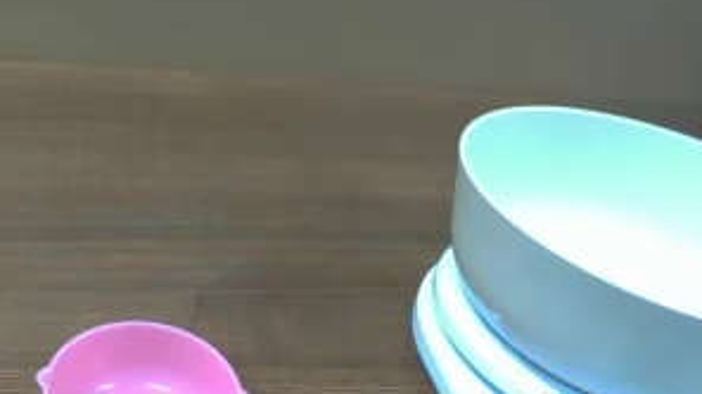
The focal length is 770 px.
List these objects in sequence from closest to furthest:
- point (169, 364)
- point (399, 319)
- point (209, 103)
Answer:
point (169, 364)
point (399, 319)
point (209, 103)

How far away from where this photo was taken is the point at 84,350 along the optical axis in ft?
0.95

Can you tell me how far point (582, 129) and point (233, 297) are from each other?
19.5 centimetres

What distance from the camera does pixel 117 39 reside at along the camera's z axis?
58.0cm

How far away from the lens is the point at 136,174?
46.0 cm

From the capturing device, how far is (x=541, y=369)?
33.0 centimetres

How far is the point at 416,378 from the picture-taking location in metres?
0.37

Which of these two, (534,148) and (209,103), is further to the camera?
(209,103)

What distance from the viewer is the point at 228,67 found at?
623 millimetres

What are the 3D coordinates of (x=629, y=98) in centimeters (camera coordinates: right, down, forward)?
(24.8, -9.1, 76.2)

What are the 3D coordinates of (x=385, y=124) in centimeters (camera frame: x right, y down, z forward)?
(2.3, -5.6, 60.1)

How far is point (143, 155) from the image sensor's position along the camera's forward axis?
18.96 inches

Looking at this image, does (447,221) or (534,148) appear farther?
(447,221)

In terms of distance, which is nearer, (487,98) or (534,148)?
(534,148)

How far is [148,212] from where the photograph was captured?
1.408 feet

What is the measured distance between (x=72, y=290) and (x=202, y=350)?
0.305 feet

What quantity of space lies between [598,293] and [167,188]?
10.14 inches

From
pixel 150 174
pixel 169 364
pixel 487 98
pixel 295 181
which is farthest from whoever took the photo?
pixel 487 98

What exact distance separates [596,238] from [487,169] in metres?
0.08

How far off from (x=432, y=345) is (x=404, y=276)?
0.08 metres

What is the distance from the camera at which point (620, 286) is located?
286 mm

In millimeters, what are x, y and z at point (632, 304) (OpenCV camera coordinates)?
(93, 36, 288)

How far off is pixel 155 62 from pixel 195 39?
3.8 cm
